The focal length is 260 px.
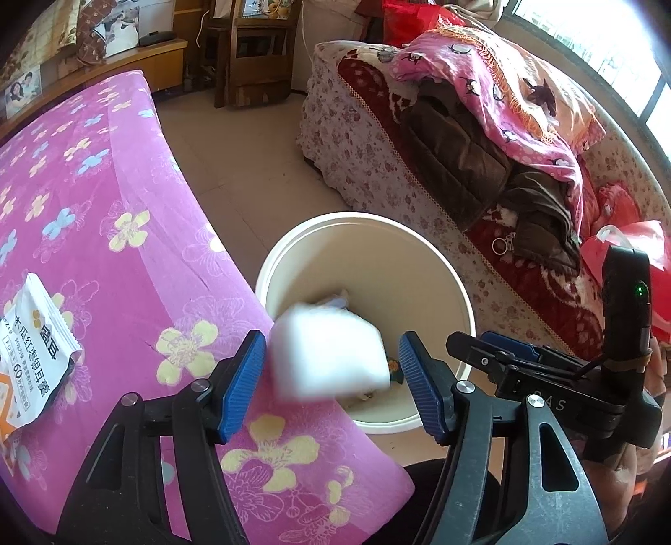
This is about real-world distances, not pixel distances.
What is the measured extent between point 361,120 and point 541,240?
0.520 metres

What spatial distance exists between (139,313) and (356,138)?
0.681 meters

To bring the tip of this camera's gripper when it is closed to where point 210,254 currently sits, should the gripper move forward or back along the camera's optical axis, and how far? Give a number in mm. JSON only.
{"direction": "forward", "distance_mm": 28}

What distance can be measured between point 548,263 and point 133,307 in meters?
0.605

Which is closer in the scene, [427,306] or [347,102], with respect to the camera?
[427,306]

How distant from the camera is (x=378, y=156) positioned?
607mm

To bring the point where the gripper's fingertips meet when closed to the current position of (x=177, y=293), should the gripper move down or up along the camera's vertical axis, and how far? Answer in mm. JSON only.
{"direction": "up", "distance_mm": 23}

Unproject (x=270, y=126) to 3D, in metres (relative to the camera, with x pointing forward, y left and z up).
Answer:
(1.036, 0.288, 0.684)

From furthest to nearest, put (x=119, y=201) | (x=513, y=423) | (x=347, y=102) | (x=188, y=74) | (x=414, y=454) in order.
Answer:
(x=188, y=74) > (x=347, y=102) > (x=414, y=454) > (x=119, y=201) > (x=513, y=423)

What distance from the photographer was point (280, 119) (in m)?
1.093

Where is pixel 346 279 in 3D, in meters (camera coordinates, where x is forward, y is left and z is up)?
(0.429, -0.024, -0.009)

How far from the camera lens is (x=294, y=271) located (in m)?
0.348

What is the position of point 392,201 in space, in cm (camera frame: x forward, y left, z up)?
(65.5, -15.9, 19.2)

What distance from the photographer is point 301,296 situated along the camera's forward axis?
43.6cm

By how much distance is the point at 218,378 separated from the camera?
81 millimetres

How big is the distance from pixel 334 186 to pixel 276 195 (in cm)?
19.9

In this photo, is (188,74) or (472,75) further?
(188,74)

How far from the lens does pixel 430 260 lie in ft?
1.113

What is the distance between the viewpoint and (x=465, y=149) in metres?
0.423

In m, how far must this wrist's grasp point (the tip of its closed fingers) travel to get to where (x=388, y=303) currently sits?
0.326

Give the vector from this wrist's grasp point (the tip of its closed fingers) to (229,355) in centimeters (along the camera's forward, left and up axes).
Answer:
(-0.1, 5.6, -1.0)

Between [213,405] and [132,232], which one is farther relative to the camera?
[132,232]

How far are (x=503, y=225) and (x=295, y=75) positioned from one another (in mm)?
1375

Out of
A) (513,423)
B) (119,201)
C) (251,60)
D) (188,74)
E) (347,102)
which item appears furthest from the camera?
(188,74)

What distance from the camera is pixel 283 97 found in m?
1.170

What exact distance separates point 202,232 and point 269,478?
0.162 meters

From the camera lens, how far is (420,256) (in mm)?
348
